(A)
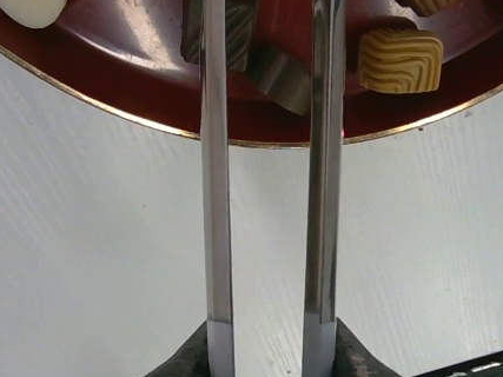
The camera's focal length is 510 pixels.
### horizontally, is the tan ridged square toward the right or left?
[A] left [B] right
B

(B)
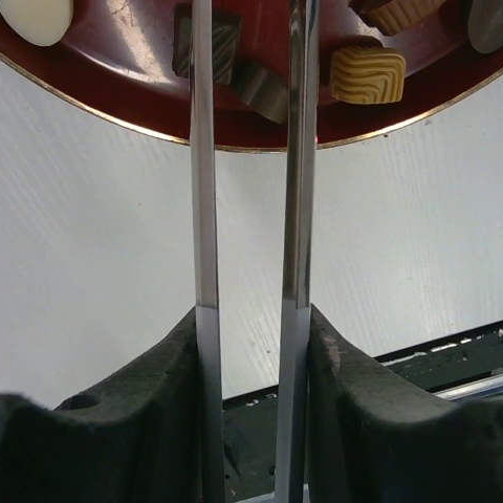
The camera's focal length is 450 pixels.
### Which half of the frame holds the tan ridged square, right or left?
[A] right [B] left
A

